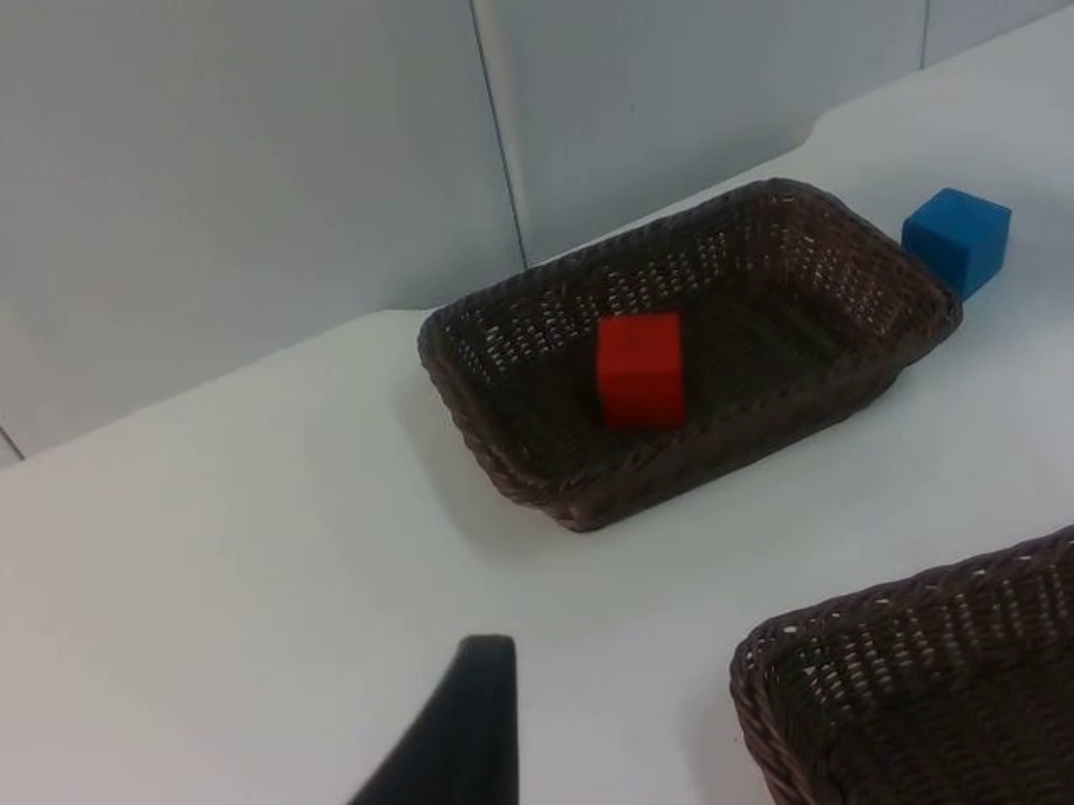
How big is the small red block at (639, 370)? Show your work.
Physical size ≈ 6.8 cm
Edges: (636, 316), (643, 428)
Apparent size = sqrt((643 - 636)^2 + (428 - 316)^2) = 112 px
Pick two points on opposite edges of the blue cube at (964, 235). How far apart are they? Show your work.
Physical size ≈ 6.7 cm
Edges: (928, 203), (1001, 267)
Apparent size = sqrt((1001 - 928)^2 + (267 - 203)^2) = 97 px
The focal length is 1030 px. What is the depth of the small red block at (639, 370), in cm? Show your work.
Distance from the camera = focal length * physical size / apparent size = 1030 * 6.8 / 112 = 62.5 cm
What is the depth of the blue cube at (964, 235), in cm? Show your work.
Distance from the camera = focal length * physical size / apparent size = 1030 * 6.7 / 97 = 71.1 cm
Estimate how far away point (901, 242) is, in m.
0.708
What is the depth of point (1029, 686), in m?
0.487
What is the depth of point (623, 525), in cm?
60.5
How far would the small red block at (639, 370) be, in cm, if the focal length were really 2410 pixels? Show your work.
Distance from the camera = focal length * physical size / apparent size = 2410 * 6.8 / 112 = 146.3 cm
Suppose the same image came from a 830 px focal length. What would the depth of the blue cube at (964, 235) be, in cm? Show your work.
Distance from the camera = focal length * physical size / apparent size = 830 * 6.7 / 97 = 57.3 cm
